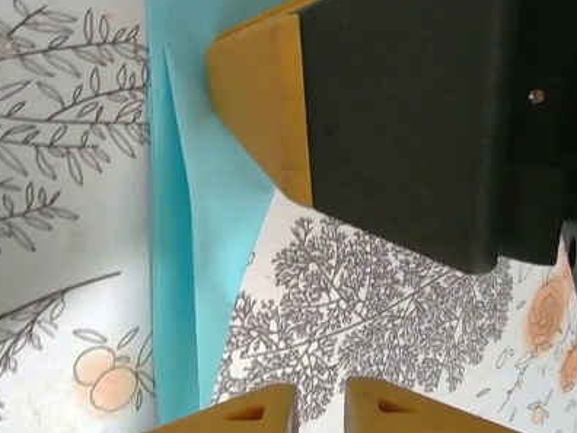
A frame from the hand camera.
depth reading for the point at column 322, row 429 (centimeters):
16.6
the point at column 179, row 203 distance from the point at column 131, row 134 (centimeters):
1.9
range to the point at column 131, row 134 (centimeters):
12.2
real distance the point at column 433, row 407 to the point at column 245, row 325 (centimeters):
7.2
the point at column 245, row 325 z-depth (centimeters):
14.5
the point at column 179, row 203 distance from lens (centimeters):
13.0
